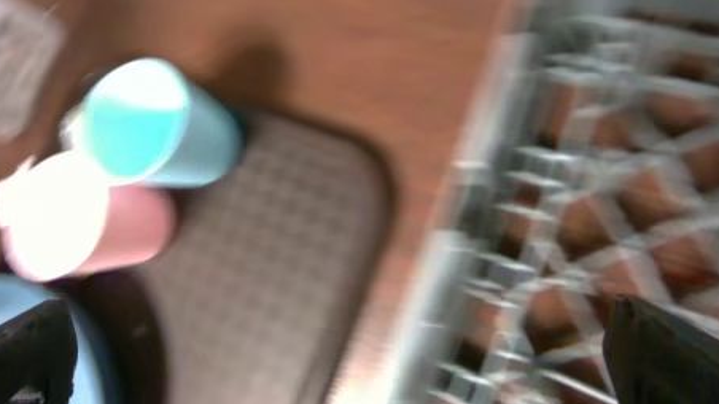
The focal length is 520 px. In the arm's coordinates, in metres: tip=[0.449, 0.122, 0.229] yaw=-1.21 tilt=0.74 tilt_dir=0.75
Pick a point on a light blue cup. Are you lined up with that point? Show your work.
Light blue cup: at (180, 137)
Going straight down, the gripper lands at: (471, 303)
Gap right in the picture ≈ -0.156 m
Gap up in the picture ≈ 0.095 m
Picture right, in the arm's axes = (cos(yaw), sin(yaw)) = (cos(-1.21), sin(-1.21)) = (0.353, -0.936)
Picture up, in the arm's axes = (-sin(yaw), cos(yaw)) = (0.936, 0.353)
Move = gap right × picture right + gap up × picture up = -0.156 × (0.353, -0.936) + 0.095 × (0.936, 0.353) = (0.034, 0.180) m
Target = tip + move = (0.449, 0.122) + (0.034, 0.180) = (0.483, 0.302) m
Length of the move = √(0.034² + 0.180²) = 0.183 m
Lined up (within 0.02 m)? 0.183 ≥ 0.02, so no
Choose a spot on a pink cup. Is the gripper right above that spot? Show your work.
Pink cup: at (85, 226)
Going straight down, the gripper lands at: (471, 303)
Gap right in the picture ≈ -0.222 m
Gap up in the picture ≈ 0.044 m
Picture right, in the arm's axes = (cos(yaw), sin(yaw)) = (cos(-1.21), sin(-1.21)) = (0.353, -0.936)
Picture up, in the arm's axes = (-sin(yaw), cos(yaw)) = (0.936, 0.353)
Move = gap right × picture right + gap up × picture up = -0.222 × (0.353, -0.936) + 0.044 × (0.936, 0.353) = (-0.037, 0.223) m
Target = tip + move = (0.449, 0.122) + (-0.037, 0.223) = (0.412, 0.345) m
Length of the move = √((-0.037)² + 0.223²) = 0.226 m
Lined up (within 0.02 m)? 0.226 ≥ 0.02, so no
